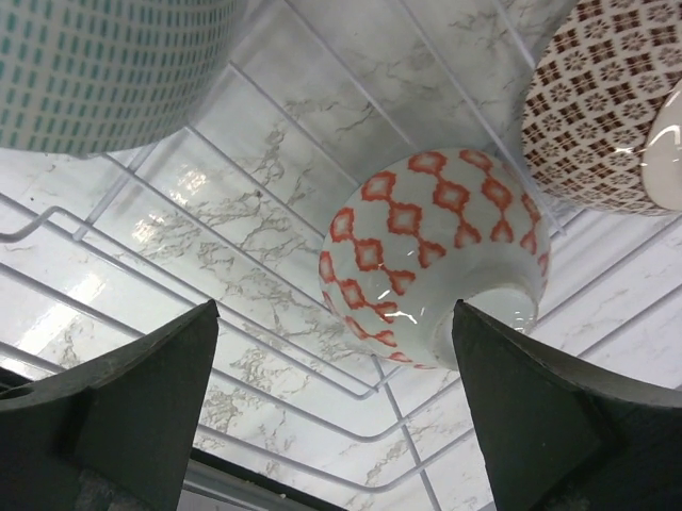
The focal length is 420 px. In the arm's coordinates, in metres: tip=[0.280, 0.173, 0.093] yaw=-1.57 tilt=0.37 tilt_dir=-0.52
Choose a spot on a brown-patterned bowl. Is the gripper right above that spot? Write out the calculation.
Brown-patterned bowl: at (603, 106)
Where the gripper would land: (304, 215)
Offset right in the image ≈ 0.106 m
Offset up in the image ≈ 0.063 m
Image right, in the arm's axes = (cos(yaw), sin(yaw)) = (cos(-1.57), sin(-1.57)) = (0.001, -1.000)
Image up, in the arm's axes = (-sin(yaw), cos(yaw)) = (1.000, 0.001)
Move = offset right × image right + offset up × image up = 0.106 × (0.001, -1.000) + 0.063 × (1.000, 0.001) = (0.063, -0.106) m
New position = tip + move = (0.280, 0.173) + (0.063, -0.106) = (0.343, 0.067) m
Length of the move = √(0.063² + (-0.106)²) = 0.123 m
Lined up (within 0.02 m)? 0.123 ≥ 0.02, so no
